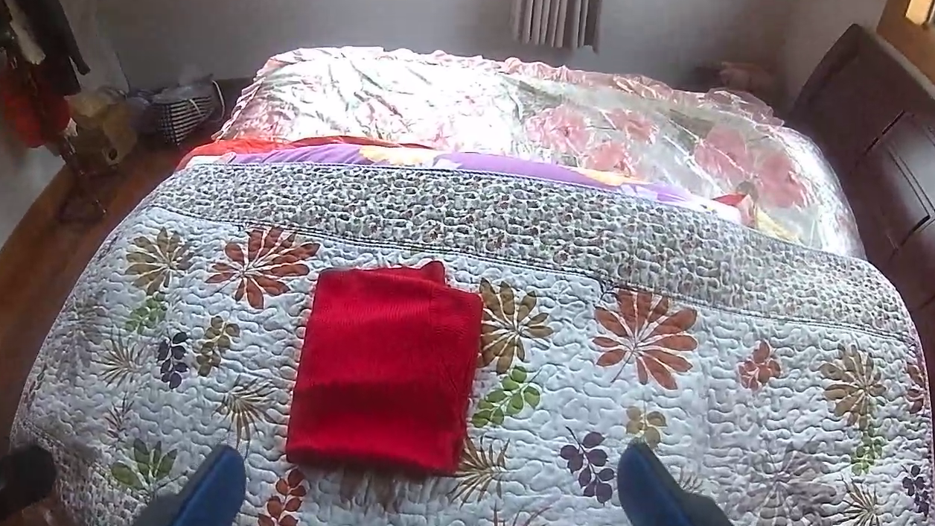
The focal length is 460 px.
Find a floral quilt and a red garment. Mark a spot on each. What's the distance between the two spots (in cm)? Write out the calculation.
Floral quilt: at (770, 371), depth ≈ 52.7 cm
Red garment: at (390, 351), depth ≈ 59.4 cm
Gap across the image ≈ 53.6 cm
Depth gap = 59.4 − 52.7 = 6.7 cm
Straight-line distance = √(gap across the image² + depth gap²) = √(53.6² + 6.7²) = 54.0 cm
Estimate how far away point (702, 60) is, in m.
1.505
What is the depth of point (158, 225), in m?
0.738
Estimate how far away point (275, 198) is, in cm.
76.2
